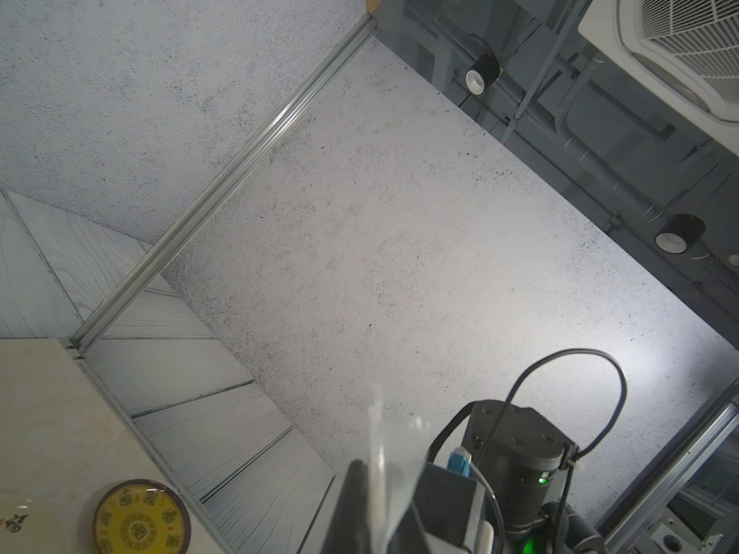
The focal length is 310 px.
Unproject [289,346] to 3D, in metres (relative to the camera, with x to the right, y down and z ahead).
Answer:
(-0.177, 0.147, 0.676)

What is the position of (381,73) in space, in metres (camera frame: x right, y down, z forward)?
(0.028, -0.437, 0.739)

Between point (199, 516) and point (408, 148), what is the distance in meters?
0.794

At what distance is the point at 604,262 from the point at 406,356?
432 mm

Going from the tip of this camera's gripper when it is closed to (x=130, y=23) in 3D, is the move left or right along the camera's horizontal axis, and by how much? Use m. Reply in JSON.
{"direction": "left", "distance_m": 0.305}

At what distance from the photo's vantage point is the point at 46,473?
0.401m

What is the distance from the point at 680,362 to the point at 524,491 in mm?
646

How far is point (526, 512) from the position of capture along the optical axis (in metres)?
0.183

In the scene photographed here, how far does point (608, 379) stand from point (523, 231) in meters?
0.313

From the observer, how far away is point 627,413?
587 millimetres

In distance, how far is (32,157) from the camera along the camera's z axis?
425 millimetres

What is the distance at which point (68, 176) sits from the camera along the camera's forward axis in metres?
0.473

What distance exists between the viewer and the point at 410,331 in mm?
651

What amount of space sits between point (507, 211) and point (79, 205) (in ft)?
2.575

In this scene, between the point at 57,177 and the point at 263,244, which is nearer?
the point at 57,177

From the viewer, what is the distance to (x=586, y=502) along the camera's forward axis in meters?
0.572

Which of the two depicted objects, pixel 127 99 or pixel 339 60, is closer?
pixel 127 99

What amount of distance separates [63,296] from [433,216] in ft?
2.404

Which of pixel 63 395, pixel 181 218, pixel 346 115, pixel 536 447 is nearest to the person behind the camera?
pixel 536 447

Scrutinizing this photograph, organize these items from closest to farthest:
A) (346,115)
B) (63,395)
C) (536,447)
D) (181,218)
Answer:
(536,447) → (63,395) → (181,218) → (346,115)

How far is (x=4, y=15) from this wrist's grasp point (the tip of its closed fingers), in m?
0.542

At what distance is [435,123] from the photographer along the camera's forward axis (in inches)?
27.88

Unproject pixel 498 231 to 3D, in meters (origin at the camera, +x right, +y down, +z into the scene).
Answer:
(0.269, -0.086, 0.660)

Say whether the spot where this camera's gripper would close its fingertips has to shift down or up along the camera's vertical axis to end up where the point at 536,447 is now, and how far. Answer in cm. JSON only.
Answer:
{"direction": "down", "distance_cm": 3.8}

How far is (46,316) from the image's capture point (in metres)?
0.559

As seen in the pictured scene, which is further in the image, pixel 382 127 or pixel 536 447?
pixel 382 127

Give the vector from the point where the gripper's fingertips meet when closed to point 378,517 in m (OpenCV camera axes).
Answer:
(0.003, -0.005, -0.026)
